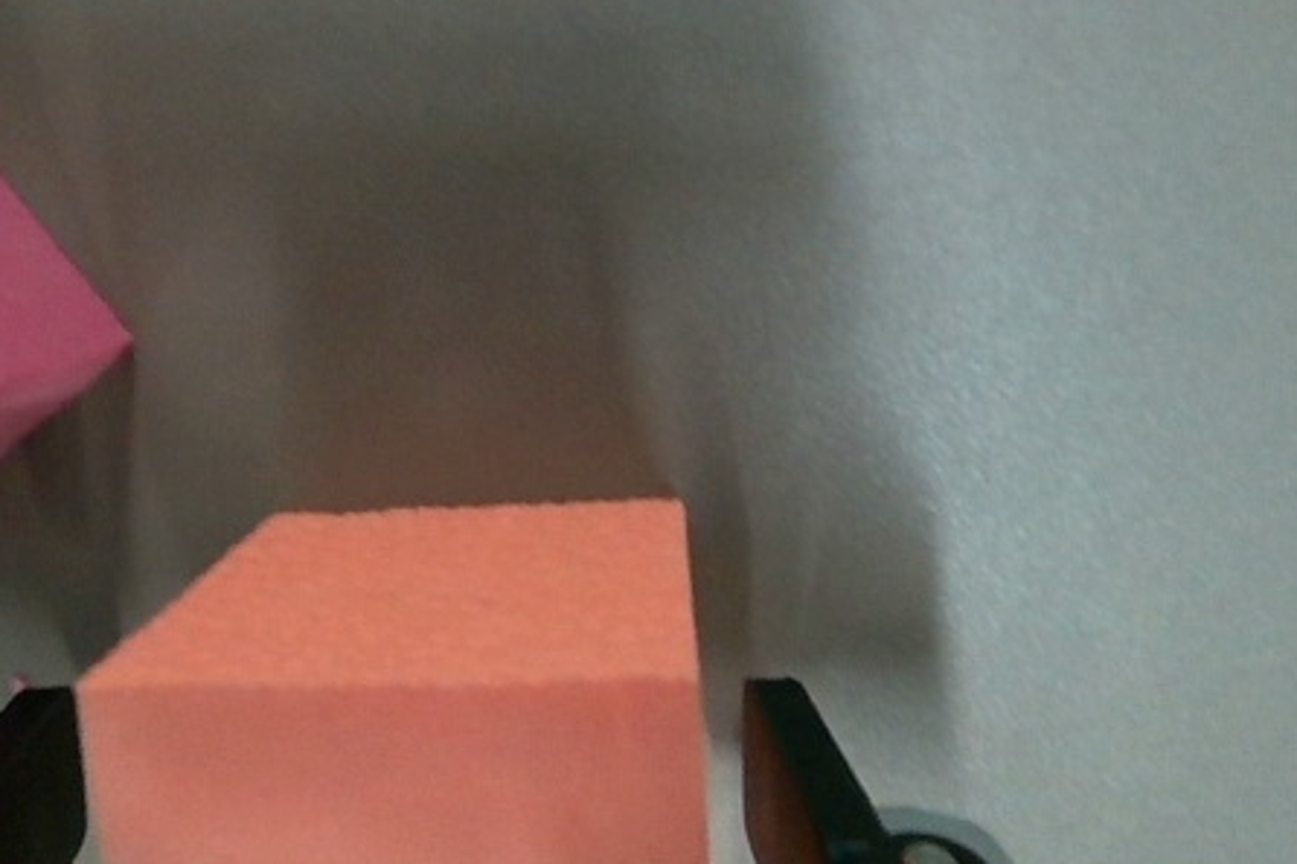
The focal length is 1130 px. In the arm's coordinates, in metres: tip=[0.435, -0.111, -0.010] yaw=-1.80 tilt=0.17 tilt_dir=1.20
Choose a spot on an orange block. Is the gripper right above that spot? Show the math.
Orange block: at (396, 737)
Spot straight below the gripper: (415, 699)
Offset right in the picture ≈ 0.012 m
Offset up in the picture ≈ 0.025 m, after correcting for the viewing angle (in raw pixels, the point is below the landing spot)
Picture right, in the arm's axes = (cos(yaw), sin(yaw)) = (cos(-1.80), sin(-1.80)) = (-0.227, -0.974)
Picture up, in the arm's axes = (-sin(yaw), cos(yaw)) = (0.974, -0.227)
Move = offset right × picture right + offset up × picture up = 0.012 × (-0.227, -0.974) + 0.025 × (0.974, -0.227) = (0.022, -0.017) m
Target = tip + move = (0.435, -0.111) + (0.022, -0.017) = (0.457, -0.128) m
Distance to move = √(0.022² + (-0.017)²) = 0.028 m
Lined up (within 0.02 m)? 0.028 ≥ 0.02, so no
